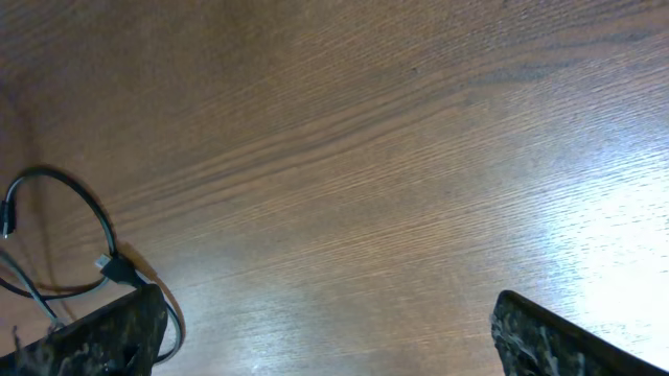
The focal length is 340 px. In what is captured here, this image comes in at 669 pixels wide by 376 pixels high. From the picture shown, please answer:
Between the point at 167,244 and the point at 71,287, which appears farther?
the point at 71,287

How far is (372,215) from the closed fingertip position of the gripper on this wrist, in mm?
169

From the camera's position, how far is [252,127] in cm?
25.9

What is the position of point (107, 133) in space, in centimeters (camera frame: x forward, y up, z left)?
(29.0, 4.6, 19.4)

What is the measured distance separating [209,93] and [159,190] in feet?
0.34

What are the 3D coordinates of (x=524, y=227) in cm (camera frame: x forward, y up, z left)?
(23.8, -2.9, -13.6)

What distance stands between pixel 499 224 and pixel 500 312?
166mm

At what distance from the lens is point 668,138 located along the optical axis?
0.663 ft

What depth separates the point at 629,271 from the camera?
0.23 meters

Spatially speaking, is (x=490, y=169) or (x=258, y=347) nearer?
(x=490, y=169)

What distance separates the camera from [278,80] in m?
0.24

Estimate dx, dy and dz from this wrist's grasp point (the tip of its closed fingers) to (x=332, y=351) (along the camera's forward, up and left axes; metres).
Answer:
(0.219, -0.118, -0.002)

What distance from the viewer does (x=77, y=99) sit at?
0.29 m

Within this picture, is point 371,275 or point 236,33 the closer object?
point 236,33

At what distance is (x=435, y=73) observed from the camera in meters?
0.22

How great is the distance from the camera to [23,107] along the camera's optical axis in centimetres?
30.1

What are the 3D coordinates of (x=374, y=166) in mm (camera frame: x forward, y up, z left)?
(248, 15, -32)

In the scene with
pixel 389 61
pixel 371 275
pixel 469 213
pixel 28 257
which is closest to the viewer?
pixel 389 61

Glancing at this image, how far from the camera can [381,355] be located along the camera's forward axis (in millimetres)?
304

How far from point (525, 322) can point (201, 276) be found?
297 mm

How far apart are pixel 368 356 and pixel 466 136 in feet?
0.70

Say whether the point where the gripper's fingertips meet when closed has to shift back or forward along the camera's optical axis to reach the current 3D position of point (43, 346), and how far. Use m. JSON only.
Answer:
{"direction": "back", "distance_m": 0.033}

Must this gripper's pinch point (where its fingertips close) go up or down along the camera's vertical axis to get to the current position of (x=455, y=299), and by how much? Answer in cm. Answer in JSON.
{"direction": "down", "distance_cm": 5.5}

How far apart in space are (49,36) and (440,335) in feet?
1.33

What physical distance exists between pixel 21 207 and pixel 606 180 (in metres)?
0.51

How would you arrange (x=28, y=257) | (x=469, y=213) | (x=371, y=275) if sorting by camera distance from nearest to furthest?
(x=469, y=213), (x=371, y=275), (x=28, y=257)

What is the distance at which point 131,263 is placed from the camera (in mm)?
334
